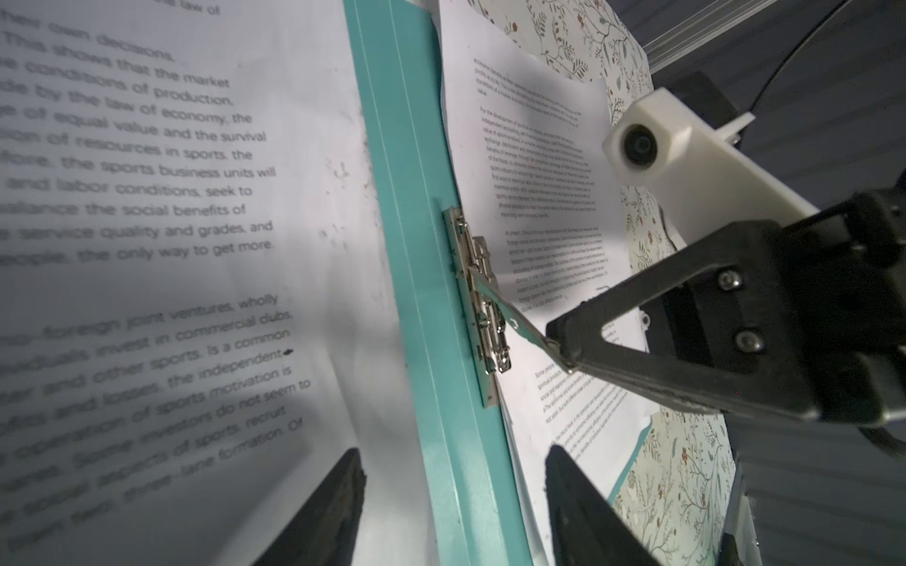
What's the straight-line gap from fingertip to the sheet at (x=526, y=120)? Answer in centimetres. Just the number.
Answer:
21.7
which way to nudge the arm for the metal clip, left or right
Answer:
right
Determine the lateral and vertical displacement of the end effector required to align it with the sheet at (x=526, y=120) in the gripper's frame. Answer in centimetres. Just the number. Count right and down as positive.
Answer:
[5.6, -8.3]
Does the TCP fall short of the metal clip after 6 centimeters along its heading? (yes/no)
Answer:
yes
